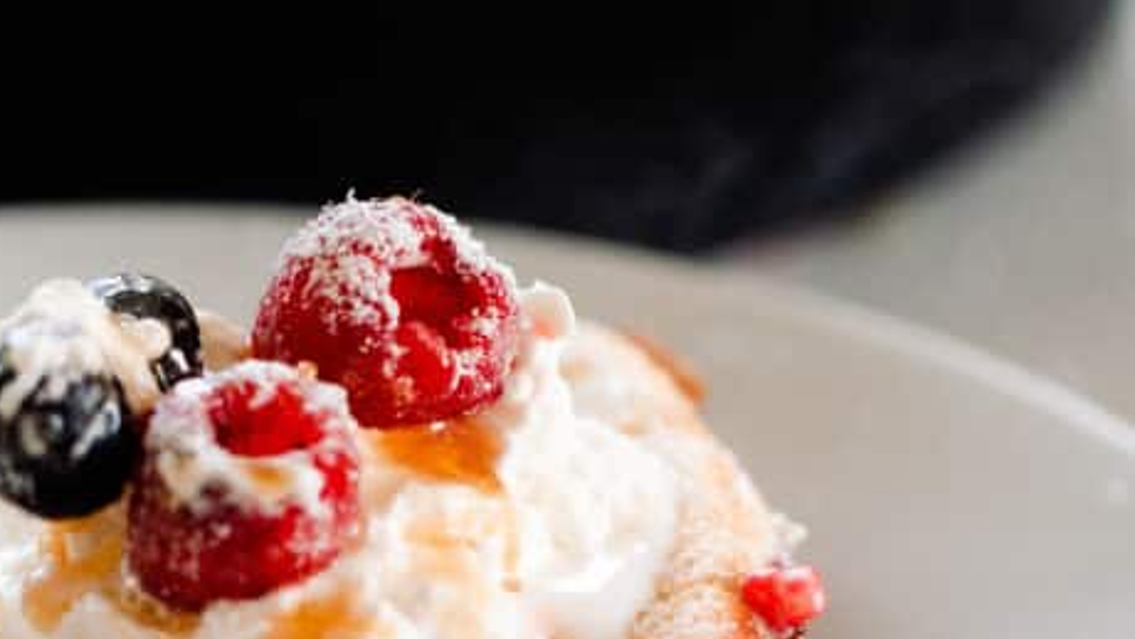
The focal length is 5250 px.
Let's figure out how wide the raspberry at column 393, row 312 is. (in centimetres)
2.0 cm
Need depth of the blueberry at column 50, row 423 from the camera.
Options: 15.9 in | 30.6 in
15.9 in
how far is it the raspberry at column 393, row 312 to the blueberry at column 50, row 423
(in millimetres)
30 mm
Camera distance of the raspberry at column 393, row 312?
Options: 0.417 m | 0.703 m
0.417 m
